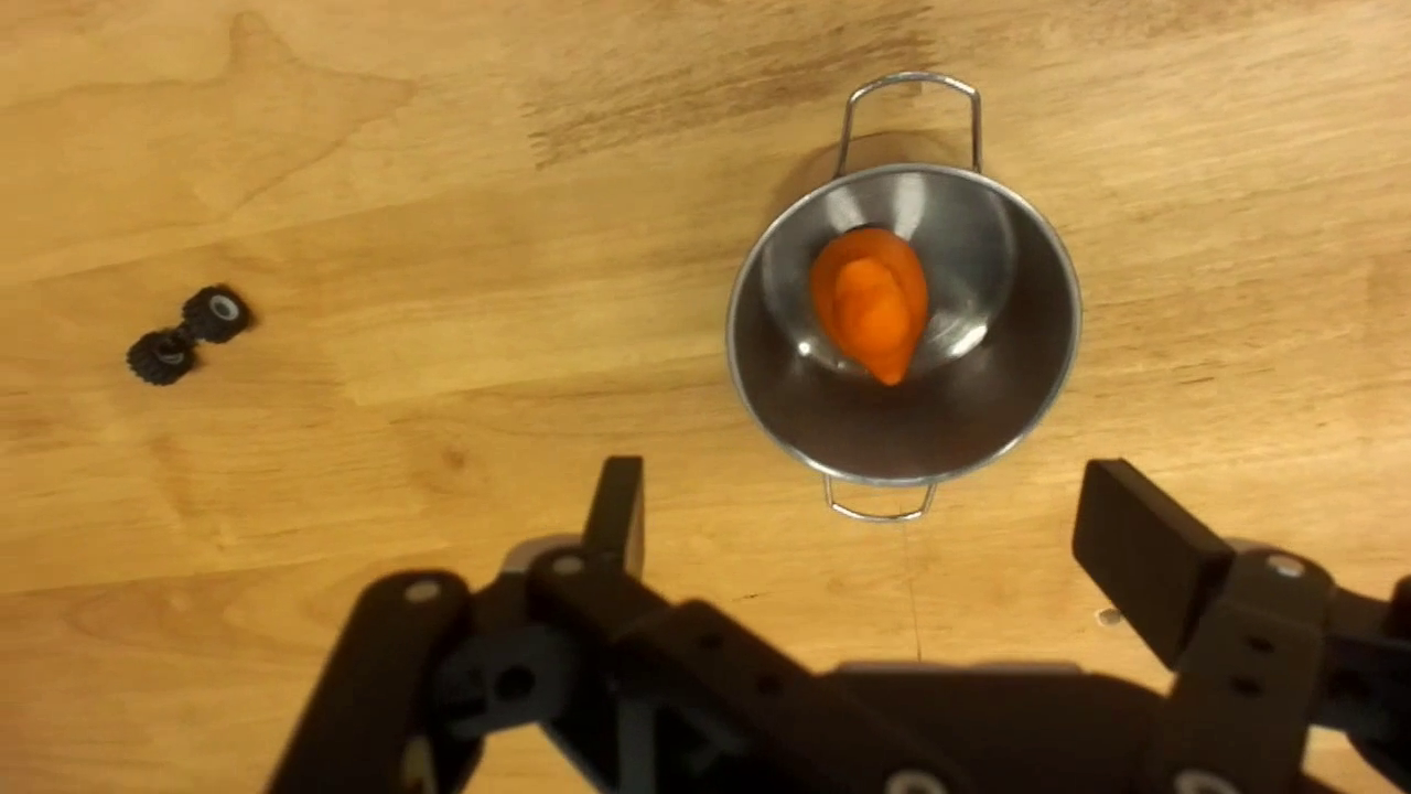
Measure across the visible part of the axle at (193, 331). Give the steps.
Physical span ≈ 5.4 cm
Edges: (137, 374), (240, 296)
Apparent span = √((240 − 137)² + (374 − 296)²) = 129 px
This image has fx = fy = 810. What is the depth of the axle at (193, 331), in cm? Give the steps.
Depth = focal length × physical span / apparent span = 810 × 5.4 / 129 = 33.9 cm
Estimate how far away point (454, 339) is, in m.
0.32
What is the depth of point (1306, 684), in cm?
8.6
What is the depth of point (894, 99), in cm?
26.0
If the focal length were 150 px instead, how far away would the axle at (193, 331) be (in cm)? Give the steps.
Depth = focal length × physical span / apparent span = 150 × 5.4 / 129 = 6.3 cm
